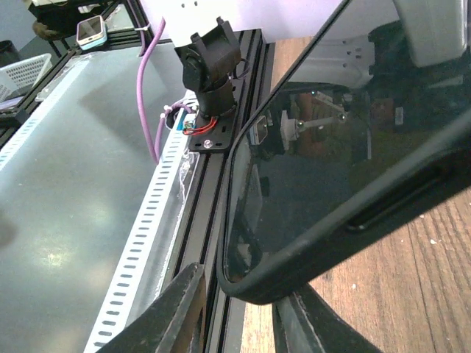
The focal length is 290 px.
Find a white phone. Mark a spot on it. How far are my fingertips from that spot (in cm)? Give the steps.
Where the fingertips would meet: pixel (238, 280), depth ~ 9.5 cm
White phone: pixel (92, 29), depth ~ 83.8 cm
Forward = object depth - fingertip depth = 83.8 - 9.5 = 74.3 cm
Right of the fingertips ~ -42.0 cm
Down from the fingertips ~ -46.9 cm
Straight-line distance = sqrt(forward**2 + right**2 + down**2) = sqrt(74.3**2 + (-42.0)**2 + (-46.9)**2) = 97.4 cm
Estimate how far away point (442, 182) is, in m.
0.044
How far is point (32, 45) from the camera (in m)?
2.653
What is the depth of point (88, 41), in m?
0.794
